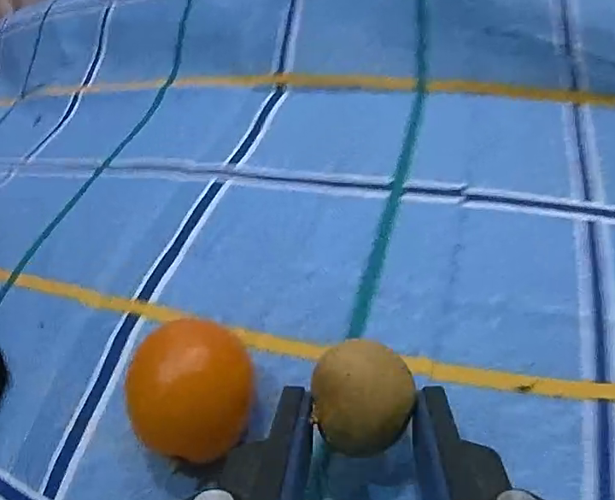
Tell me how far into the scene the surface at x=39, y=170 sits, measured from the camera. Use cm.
About 27.8 centimeters
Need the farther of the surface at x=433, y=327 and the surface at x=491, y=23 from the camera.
The surface at x=491, y=23
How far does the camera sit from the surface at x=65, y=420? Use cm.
About 15.3 centimeters
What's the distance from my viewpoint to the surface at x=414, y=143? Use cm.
About 22.5 centimeters
